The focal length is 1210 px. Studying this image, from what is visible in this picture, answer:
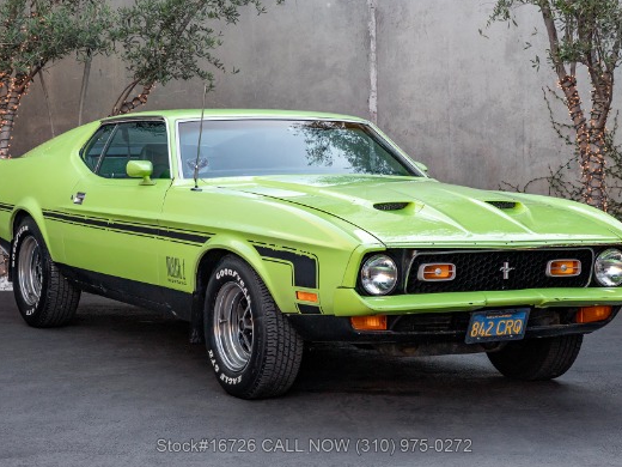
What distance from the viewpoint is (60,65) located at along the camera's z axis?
554 inches

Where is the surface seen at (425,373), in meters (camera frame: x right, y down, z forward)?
(0.63, 0.77, 6.62)

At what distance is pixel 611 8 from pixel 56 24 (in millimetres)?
4856

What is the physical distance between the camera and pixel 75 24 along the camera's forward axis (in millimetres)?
10670

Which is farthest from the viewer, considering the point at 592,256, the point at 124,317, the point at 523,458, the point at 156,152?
the point at 124,317

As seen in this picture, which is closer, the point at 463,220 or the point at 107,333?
the point at 463,220

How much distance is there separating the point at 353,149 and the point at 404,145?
752cm

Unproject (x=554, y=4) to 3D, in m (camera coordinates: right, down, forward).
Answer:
(2.20, -2.07, 10.88)

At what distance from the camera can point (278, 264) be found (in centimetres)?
547

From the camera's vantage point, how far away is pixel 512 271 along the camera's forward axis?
5.44m

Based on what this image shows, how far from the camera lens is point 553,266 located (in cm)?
554

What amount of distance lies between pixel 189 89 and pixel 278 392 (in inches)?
348

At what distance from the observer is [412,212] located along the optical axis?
5.53 meters

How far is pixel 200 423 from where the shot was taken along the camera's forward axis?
533 cm

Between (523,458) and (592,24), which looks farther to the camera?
(592,24)

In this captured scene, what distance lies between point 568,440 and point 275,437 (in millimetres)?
1235

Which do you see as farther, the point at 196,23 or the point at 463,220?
the point at 196,23

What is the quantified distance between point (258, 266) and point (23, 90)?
657cm

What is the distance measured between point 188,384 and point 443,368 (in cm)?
148

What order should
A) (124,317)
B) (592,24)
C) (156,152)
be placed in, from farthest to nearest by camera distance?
(592,24)
(124,317)
(156,152)

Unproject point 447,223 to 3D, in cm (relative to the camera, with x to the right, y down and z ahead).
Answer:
(62, -5, 541)

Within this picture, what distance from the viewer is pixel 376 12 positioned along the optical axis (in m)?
14.4

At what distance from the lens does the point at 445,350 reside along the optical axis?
18.2 ft
